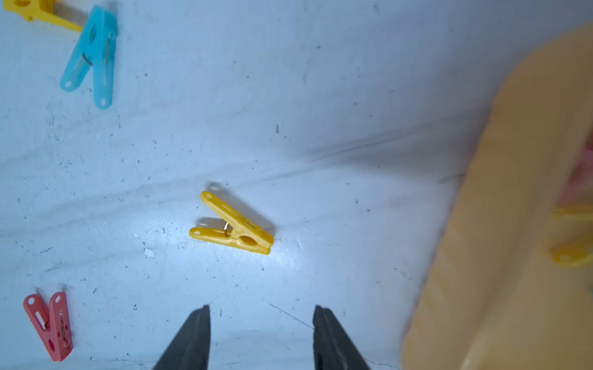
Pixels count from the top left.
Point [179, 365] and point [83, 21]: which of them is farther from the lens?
point [83, 21]
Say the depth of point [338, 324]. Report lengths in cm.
8.7
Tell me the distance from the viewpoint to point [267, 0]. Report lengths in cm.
14.8
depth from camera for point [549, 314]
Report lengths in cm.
18.6
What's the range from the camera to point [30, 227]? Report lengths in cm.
18.5
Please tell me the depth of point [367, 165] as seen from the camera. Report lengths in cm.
16.8
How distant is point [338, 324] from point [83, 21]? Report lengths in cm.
21.5
